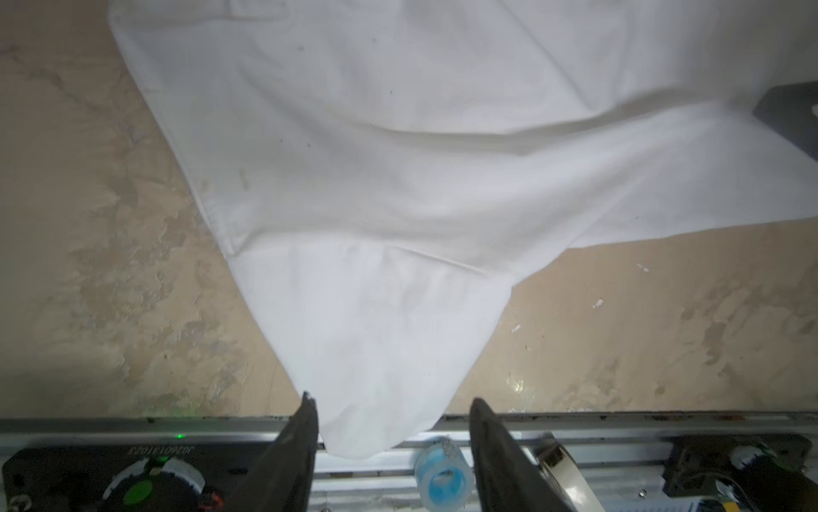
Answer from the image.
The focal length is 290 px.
* **EE-frame vertical error the fabric @ (410,144):** up by 6 cm
* **the fabric @ (410,144) distance along gripper axis:** 15 cm
* **the fabric @ (410,144) horizontal side vs hand:** right
